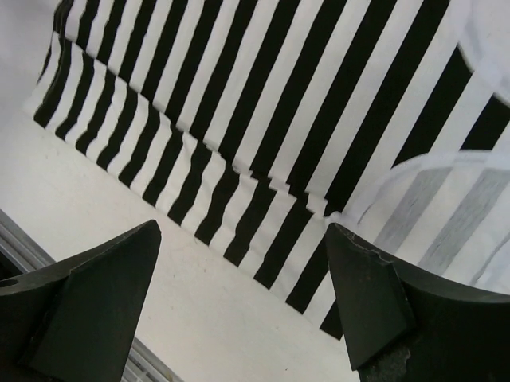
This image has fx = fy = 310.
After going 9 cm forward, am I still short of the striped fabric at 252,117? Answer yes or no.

Yes

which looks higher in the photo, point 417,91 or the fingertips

Point 417,91

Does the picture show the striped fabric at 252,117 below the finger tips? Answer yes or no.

No

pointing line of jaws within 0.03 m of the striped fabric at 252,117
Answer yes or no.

No

